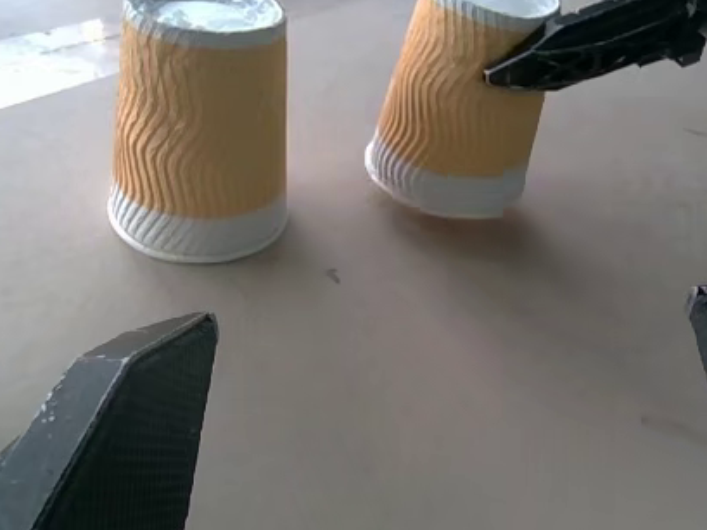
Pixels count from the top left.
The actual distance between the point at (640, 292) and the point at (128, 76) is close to 21.5 cm.
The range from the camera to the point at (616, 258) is 29.8 cm.
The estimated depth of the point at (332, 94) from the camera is 37.7 cm.
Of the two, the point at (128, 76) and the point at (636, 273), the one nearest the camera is the point at (128, 76).
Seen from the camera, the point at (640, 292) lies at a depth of 28.1 cm.
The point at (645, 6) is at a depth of 25.1 cm.
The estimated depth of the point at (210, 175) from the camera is 24.3 cm.
